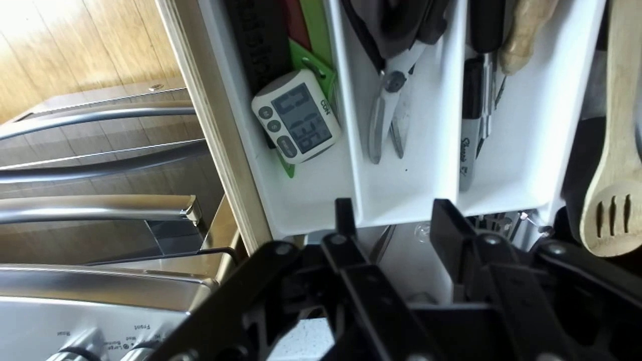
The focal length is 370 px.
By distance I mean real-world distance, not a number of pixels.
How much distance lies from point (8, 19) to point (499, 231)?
132.7 centimetres

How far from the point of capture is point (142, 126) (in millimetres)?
1124

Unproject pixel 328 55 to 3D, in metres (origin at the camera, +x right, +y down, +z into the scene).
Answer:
(0.005, -0.111, 0.321)

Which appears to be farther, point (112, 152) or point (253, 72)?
point (112, 152)

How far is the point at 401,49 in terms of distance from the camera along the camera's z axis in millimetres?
271

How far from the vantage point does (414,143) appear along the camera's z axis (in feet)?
1.21

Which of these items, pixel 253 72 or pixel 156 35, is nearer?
pixel 253 72

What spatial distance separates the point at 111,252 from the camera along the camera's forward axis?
44.7 centimetres

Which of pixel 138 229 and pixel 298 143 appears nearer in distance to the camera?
pixel 298 143

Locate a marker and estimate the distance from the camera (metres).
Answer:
(469, 140), 0.352 metres

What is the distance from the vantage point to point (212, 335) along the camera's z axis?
83 millimetres

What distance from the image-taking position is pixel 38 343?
0.33 metres

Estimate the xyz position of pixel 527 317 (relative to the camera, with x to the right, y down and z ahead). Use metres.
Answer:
(0.045, 0.030, 0.082)

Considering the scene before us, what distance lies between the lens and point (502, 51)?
1.019 feet

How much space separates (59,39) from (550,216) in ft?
4.14

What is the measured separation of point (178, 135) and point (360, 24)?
0.97 m

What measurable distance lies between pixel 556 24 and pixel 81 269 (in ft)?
1.49

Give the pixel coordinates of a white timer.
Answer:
(300,116)

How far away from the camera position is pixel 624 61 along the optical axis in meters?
0.28
